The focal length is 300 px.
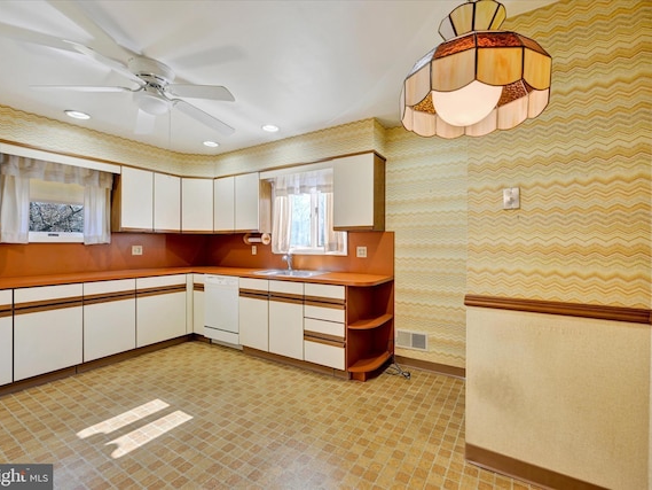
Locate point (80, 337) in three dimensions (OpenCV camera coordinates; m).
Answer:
(-2.33, 0.89, 2.97)

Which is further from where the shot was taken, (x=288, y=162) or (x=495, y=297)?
(x=288, y=162)

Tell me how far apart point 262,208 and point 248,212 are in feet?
0.68

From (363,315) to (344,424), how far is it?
3.73ft

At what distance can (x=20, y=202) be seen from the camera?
307 centimetres

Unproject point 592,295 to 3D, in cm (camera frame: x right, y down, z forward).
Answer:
(131, 25, 140)

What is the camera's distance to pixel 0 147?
2803 millimetres

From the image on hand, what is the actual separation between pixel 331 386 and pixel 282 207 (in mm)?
2185

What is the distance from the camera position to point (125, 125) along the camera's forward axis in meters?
3.25

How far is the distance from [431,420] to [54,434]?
2521 mm

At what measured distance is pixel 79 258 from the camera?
353 cm

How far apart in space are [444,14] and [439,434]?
254cm

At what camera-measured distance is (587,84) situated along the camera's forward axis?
142cm

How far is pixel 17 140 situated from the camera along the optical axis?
9.52 feet

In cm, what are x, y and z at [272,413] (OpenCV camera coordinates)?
(-39, 125, 224)

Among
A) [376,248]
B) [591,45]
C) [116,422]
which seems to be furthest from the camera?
[376,248]

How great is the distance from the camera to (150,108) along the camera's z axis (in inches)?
88.1

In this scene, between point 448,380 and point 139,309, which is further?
point 139,309

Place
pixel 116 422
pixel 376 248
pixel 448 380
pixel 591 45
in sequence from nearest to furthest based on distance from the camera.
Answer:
pixel 591 45, pixel 116 422, pixel 448 380, pixel 376 248

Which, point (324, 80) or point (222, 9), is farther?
point (324, 80)

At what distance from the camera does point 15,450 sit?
1.89 m

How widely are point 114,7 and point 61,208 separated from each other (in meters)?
2.68

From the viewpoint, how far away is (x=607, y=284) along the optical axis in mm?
1373
